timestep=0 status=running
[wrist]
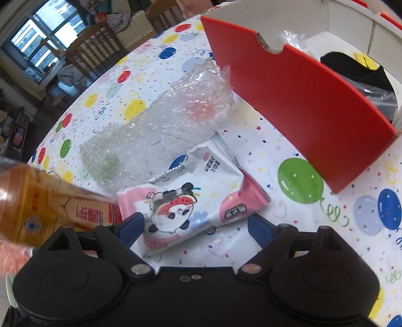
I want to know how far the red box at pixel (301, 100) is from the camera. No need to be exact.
The red box at pixel (301, 100) sits about 12cm away.
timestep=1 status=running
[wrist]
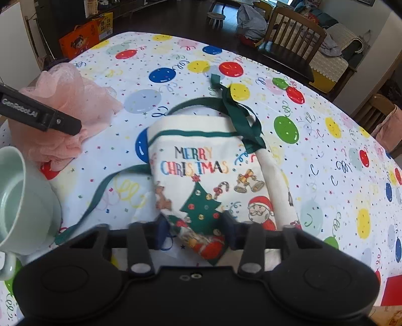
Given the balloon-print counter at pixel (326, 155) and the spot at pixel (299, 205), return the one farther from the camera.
My answer is the balloon-print counter at pixel (326, 155).
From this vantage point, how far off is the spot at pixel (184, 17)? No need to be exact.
Somewhere near 212cm.
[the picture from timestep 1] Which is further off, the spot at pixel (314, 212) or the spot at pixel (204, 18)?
The spot at pixel (204, 18) sits farther back.
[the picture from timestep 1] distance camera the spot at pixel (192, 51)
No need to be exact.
Roughly 31cm.
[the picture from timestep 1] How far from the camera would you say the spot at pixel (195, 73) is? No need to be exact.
It's roughly 27cm from the lens.
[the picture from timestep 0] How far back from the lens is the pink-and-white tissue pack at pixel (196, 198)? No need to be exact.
Its depth is about 16cm.
